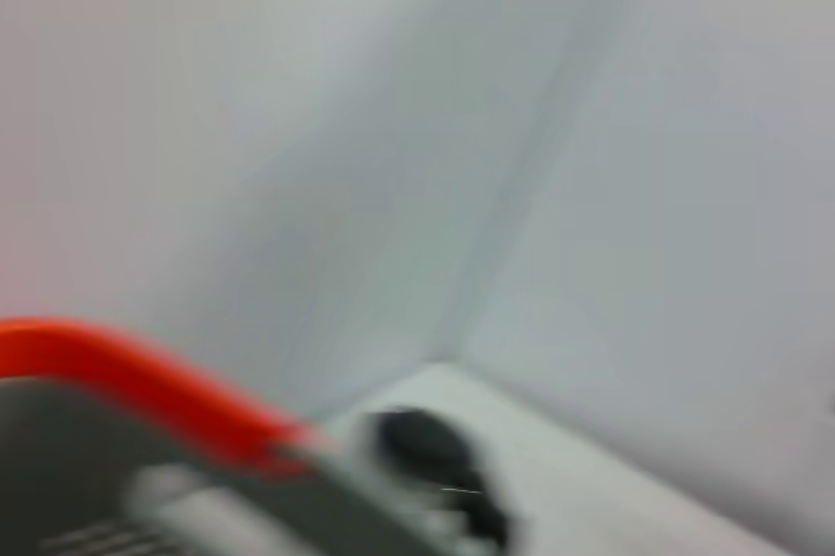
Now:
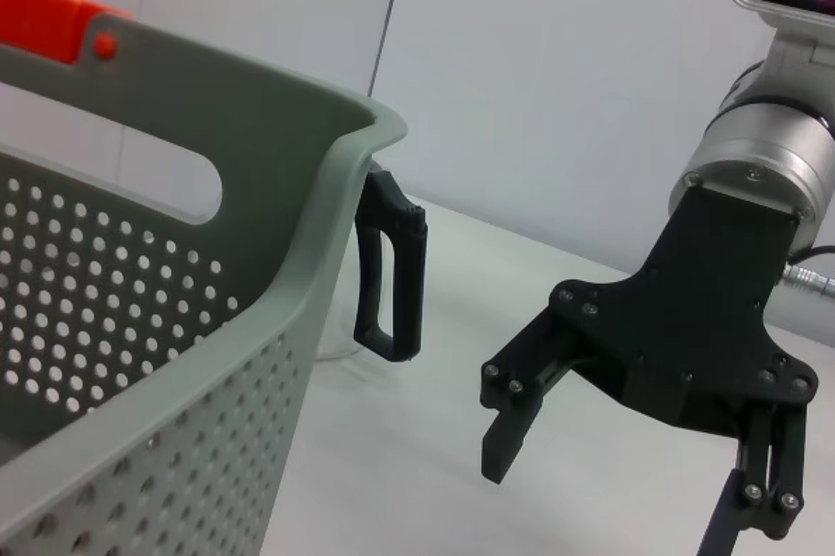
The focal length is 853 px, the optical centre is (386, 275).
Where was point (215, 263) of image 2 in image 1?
out of view
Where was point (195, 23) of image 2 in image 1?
[327, 272]
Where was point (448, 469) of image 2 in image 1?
out of view
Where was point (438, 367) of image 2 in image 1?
out of view
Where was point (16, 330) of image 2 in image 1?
out of view
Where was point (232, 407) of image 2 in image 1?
out of view
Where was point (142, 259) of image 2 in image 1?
out of view
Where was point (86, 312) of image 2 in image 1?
out of view
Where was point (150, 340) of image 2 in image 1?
out of view
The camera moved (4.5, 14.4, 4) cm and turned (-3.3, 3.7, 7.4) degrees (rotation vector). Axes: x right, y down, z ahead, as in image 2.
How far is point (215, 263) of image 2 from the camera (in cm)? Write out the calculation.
Same point in image 1: out of view, so can't triangulate
Estimated depth ≈ 30.8 cm
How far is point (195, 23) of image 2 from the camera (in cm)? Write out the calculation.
Same point in image 1: (327, 272)
Lens distortion: small
With the camera's turn undone = (327, 272) rotated by (3.3, -3.7, -7.4) degrees = (268, 234)
Disparity in y = 234 - 23 = 211 px
Pixels from centre = 234 - 275 = -41 px
Depth = (focal length · move down - pixels from centre · move ahead) / disparity = (853 · 14.4 - (-41) · 4) / 211 = (12283.2 - (-164)) / 211 = 12447.2 / 211 = 59.0 cm
